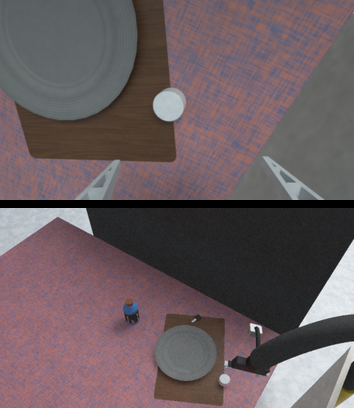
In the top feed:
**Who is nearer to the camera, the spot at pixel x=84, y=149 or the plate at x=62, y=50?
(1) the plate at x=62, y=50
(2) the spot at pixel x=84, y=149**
1

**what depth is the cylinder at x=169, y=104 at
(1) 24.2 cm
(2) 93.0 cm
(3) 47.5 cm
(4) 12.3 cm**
1

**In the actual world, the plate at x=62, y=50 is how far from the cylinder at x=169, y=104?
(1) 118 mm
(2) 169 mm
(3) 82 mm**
2

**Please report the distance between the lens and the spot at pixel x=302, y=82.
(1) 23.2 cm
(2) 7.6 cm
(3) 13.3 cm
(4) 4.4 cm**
1

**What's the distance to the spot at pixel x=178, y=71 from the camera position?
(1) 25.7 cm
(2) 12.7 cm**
1

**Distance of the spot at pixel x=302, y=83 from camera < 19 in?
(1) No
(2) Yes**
2

